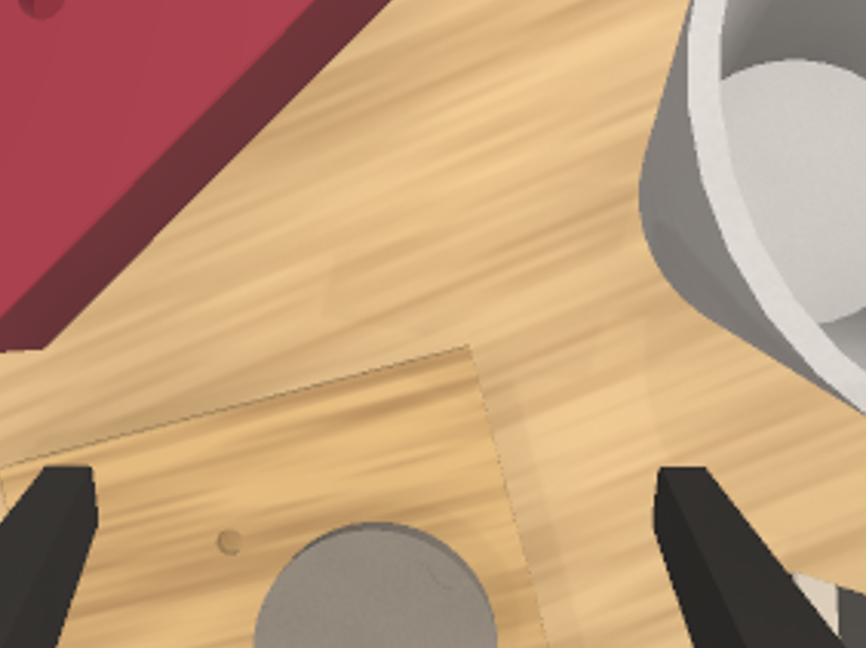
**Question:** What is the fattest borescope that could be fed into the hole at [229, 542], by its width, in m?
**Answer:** About 0.005 m

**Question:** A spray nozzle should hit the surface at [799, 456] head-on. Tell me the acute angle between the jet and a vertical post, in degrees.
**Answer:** About 0 degrees

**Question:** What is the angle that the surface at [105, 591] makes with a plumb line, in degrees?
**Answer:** About 90 degrees

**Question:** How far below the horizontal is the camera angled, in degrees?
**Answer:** About 88 degrees

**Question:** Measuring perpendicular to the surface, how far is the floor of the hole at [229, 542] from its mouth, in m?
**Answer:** About 0.003 m

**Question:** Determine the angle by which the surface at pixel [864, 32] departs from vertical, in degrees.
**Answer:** About 6 degrees

